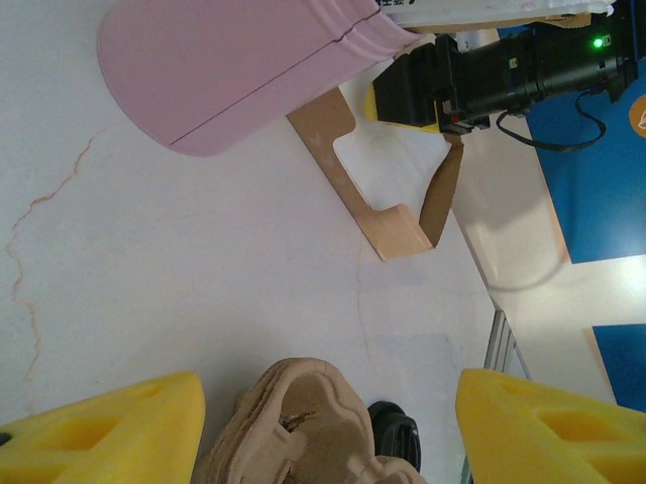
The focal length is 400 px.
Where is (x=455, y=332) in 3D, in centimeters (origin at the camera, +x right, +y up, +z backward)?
(17.5, -12.0, -52.3)

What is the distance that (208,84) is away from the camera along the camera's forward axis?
0.195m

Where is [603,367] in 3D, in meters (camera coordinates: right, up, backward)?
(0.474, -0.214, -0.666)

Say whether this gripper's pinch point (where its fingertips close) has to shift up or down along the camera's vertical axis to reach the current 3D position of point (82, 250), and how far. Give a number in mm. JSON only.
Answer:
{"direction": "up", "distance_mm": 30}

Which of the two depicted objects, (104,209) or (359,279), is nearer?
(104,209)

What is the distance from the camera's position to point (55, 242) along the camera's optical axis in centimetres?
18.8

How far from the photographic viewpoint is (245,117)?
0.716ft

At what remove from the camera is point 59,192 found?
193 millimetres

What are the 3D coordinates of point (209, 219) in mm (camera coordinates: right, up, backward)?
(-74, 14, -259)

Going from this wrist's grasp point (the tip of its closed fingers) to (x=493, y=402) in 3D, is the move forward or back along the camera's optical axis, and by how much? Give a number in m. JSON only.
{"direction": "back", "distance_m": 0.019}

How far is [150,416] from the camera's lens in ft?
0.227

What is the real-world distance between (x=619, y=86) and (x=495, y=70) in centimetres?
8.5

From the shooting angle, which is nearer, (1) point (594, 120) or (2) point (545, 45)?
(2) point (545, 45)

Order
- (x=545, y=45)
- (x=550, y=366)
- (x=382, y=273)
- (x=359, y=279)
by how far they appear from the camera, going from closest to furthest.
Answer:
(x=545, y=45) → (x=359, y=279) → (x=382, y=273) → (x=550, y=366)

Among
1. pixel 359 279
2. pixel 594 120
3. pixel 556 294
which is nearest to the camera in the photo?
pixel 359 279

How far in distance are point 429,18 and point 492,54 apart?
0.192m

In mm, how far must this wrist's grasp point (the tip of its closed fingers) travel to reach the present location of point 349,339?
261

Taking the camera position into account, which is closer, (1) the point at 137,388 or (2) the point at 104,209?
(1) the point at 137,388

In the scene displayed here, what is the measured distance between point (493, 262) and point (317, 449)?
19.55 inches

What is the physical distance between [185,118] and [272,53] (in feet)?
0.241

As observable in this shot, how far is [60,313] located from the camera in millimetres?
184

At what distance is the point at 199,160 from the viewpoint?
26.1 cm

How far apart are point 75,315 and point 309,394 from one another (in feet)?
0.437

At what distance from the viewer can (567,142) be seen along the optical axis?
1.680ft

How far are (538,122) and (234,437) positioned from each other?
0.525m

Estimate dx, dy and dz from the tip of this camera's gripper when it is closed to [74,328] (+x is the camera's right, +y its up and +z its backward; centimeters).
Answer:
(-12.1, -0.7, -9.4)

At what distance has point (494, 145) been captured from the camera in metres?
0.556
